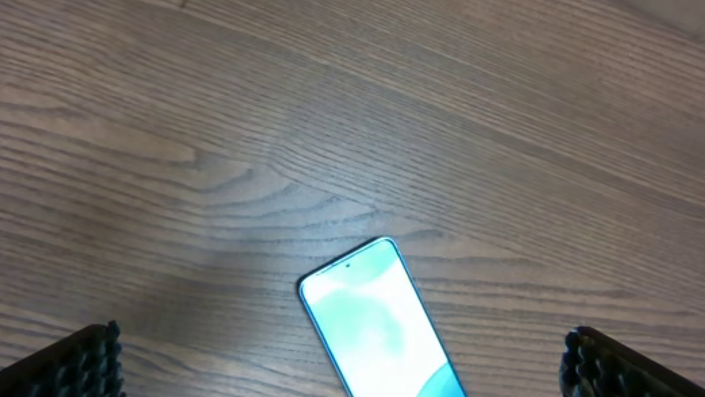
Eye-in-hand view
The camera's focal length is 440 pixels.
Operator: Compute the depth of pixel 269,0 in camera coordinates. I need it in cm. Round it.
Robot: 31 cm.
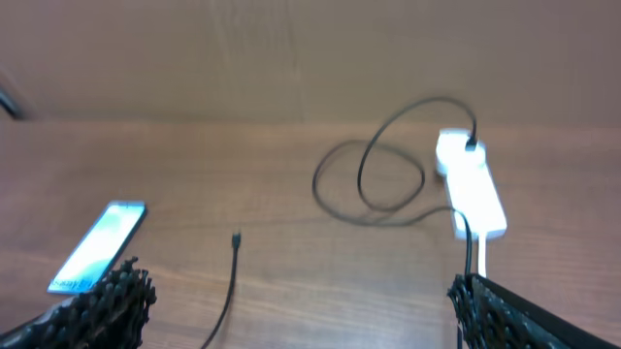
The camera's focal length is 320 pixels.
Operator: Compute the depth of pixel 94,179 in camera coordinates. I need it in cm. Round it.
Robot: 62 cm.
